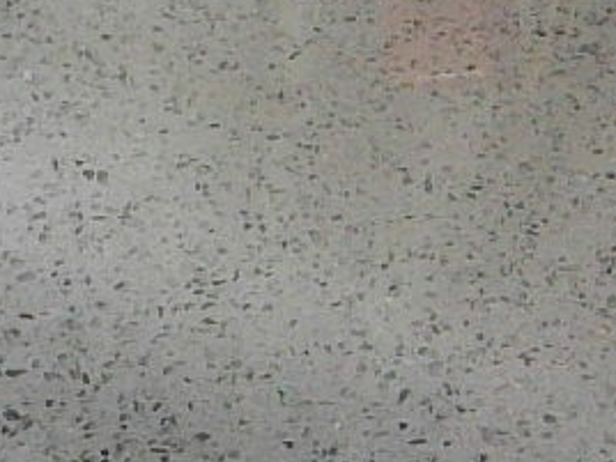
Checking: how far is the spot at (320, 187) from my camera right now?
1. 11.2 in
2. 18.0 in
1
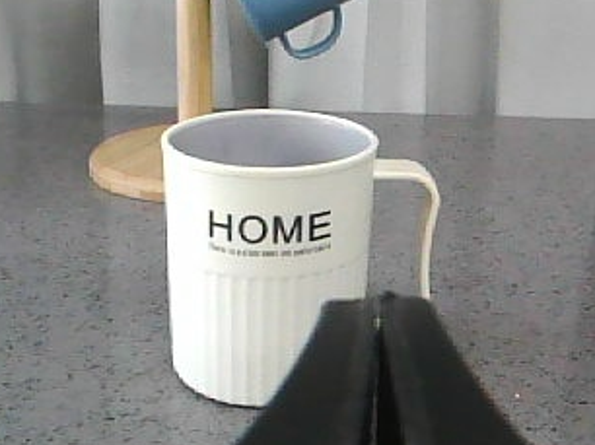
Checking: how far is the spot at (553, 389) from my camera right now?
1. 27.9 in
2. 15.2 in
2
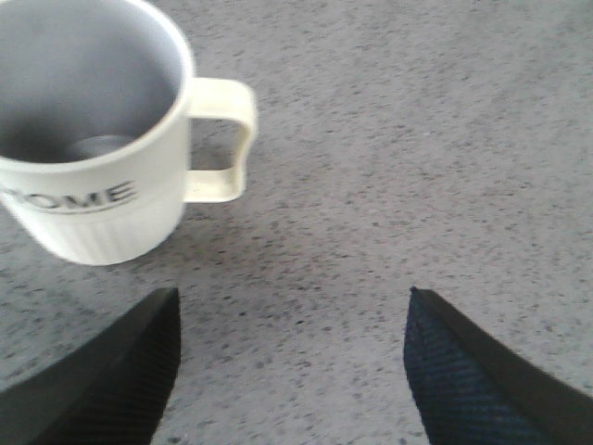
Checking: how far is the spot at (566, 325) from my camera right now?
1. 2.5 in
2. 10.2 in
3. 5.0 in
2
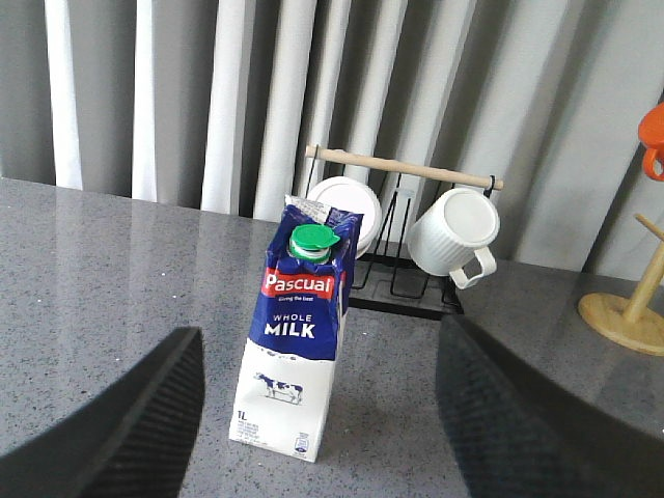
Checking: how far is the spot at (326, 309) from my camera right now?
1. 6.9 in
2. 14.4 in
2
